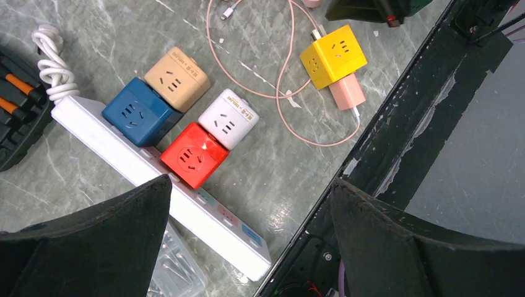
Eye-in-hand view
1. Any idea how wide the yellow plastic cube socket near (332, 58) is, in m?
~0.077 metres
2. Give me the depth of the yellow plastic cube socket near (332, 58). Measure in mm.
~346 millimetres
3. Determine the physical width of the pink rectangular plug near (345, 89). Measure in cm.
~3.8 centimetres
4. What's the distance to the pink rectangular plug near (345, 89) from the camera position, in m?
~0.363 metres
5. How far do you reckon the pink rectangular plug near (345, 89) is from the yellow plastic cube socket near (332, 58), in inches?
~1.8 inches
